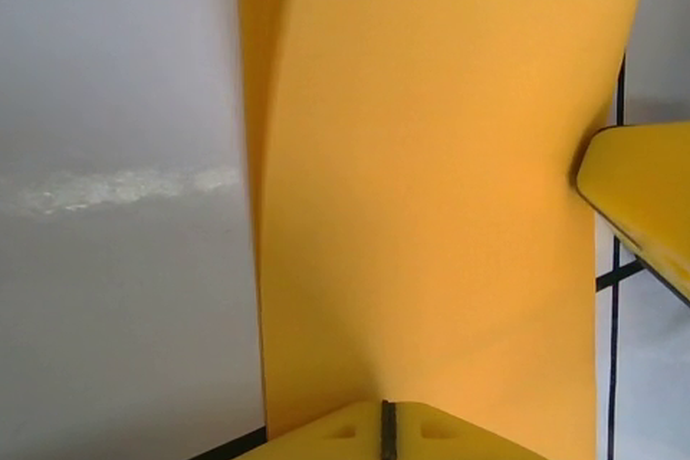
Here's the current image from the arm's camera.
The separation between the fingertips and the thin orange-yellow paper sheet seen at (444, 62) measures 6 centimeters.
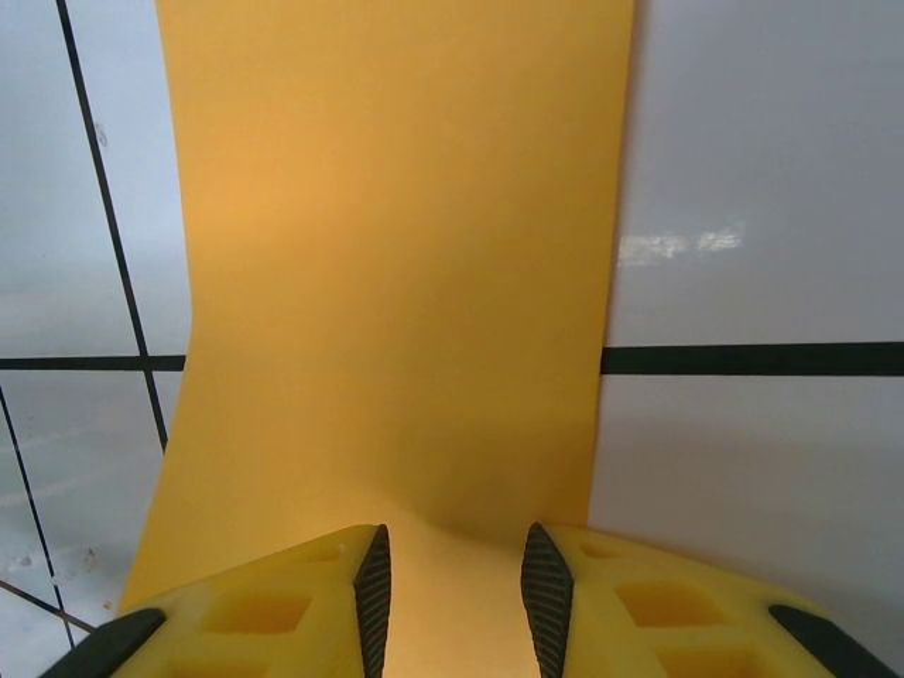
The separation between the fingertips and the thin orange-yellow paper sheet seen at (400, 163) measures 6 centimeters.
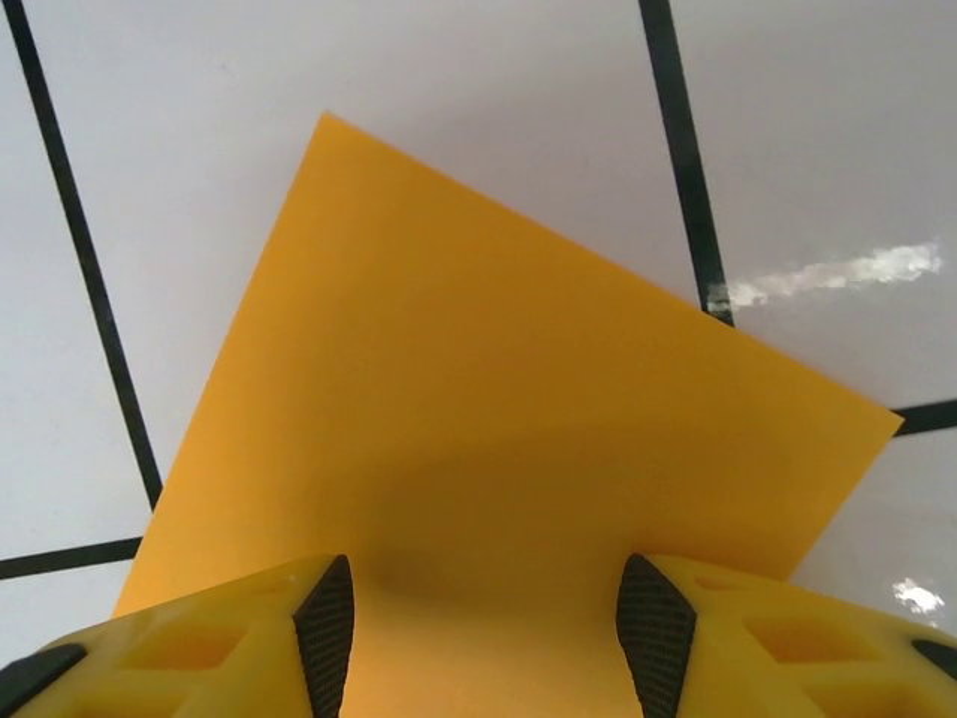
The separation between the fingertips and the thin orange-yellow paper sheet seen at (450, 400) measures 3 centimeters.
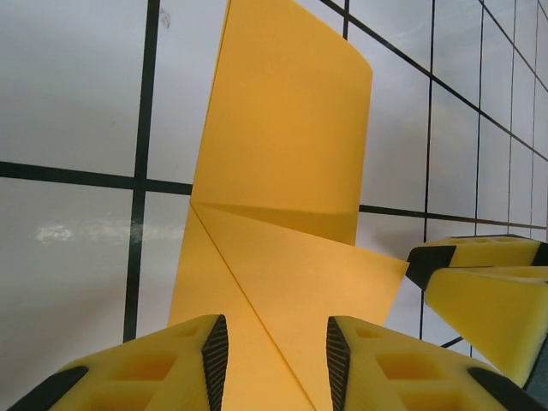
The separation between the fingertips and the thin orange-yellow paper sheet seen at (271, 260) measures 5 centimeters.
